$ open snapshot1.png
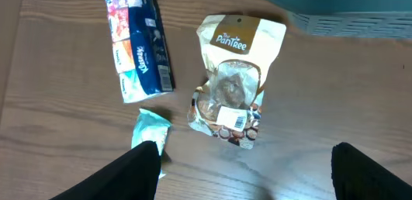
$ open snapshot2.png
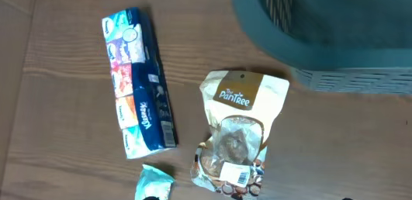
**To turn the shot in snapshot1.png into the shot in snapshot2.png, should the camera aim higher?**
Yes.

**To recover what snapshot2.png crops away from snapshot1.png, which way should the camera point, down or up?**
Down.

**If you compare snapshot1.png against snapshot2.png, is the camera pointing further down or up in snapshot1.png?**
Down.

